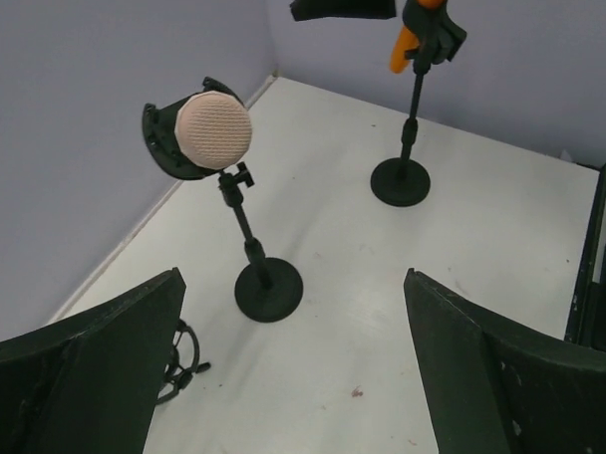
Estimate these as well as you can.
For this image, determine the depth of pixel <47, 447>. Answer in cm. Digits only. 7.5
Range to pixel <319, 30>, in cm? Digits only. 84.1
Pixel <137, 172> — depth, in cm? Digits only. 69.8
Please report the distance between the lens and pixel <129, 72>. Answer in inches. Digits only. 24.2
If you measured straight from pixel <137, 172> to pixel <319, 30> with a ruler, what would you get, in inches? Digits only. 19.2
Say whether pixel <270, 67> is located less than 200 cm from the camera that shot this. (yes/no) yes
